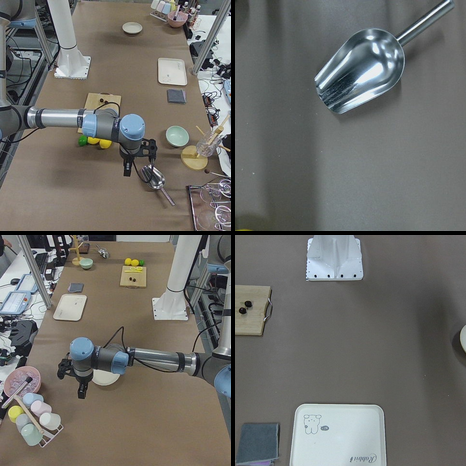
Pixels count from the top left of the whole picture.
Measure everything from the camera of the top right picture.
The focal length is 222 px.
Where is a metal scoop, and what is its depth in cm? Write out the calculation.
Location: (362, 69)
Opposite edges: (366, 28), (403, 68)
Size in the image = √((403 − 366)² + (68 − 28)²) = 54 px
Physical size ≈ 8.0 cm
Depth = focal length × physical size / size in the image = 222 × 8.0 / 54 = 32.9 cm
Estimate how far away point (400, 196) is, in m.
0.371
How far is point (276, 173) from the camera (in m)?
0.369
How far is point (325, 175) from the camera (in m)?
0.370
